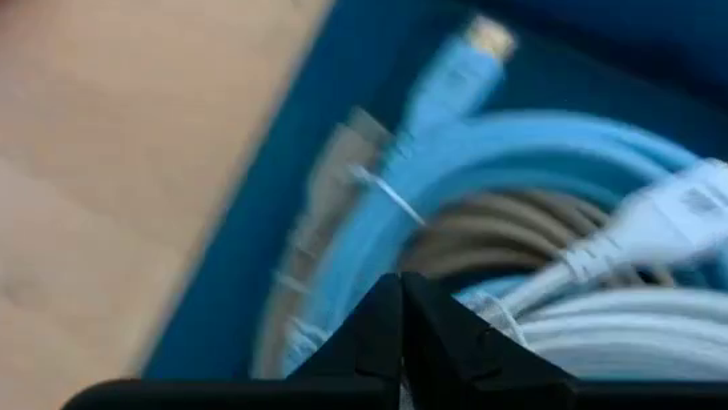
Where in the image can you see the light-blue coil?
(487, 173)

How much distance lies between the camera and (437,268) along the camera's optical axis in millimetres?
129

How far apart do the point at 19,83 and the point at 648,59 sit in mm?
199

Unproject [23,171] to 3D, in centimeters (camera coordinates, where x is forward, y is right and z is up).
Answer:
(12.8, -10.4, 1.0)

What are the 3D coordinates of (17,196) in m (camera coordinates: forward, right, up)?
(0.127, -0.105, 0.003)

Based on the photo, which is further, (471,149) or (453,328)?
(471,149)

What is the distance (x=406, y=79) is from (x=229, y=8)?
0.197 feet

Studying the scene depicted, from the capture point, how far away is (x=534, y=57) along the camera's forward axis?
5.58 inches

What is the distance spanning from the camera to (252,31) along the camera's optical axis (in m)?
0.135

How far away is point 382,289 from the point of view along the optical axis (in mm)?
90

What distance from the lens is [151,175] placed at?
13.0cm

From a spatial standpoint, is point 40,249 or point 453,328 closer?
point 453,328

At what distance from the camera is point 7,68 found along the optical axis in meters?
0.129

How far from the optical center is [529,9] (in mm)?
141

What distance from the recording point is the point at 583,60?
0.143m

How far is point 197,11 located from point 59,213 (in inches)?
2.97

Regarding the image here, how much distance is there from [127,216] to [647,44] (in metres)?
0.172
